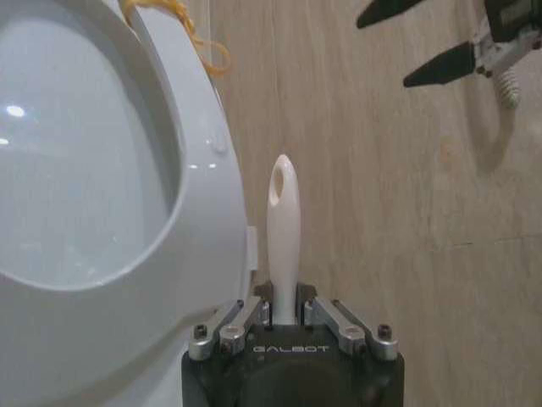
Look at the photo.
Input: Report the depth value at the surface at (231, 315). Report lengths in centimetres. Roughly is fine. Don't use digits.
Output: fourteen centimetres
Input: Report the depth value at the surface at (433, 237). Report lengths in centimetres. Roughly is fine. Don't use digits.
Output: fifty-one centimetres
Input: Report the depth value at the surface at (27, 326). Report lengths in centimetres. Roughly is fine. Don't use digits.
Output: nineteen centimetres
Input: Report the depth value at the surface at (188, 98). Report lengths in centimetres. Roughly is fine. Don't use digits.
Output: thirty-four centimetres
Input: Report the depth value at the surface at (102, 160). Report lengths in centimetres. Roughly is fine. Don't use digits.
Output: thirty-two centimetres
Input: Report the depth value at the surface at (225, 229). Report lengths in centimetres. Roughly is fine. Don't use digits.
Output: thirty-three centimetres
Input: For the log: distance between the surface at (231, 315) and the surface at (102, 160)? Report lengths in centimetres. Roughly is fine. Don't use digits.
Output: twenty-six centimetres
